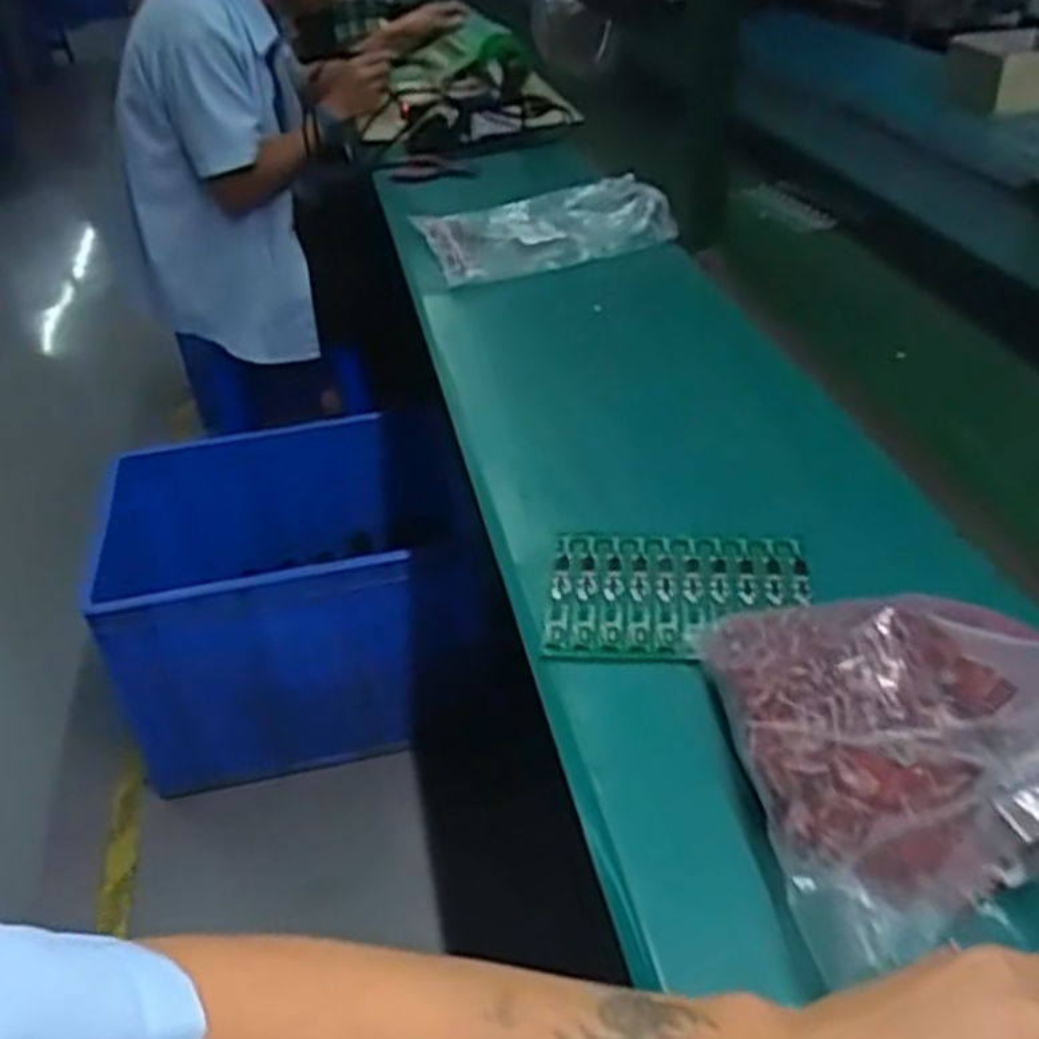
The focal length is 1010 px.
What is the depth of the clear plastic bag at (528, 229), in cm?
115.8
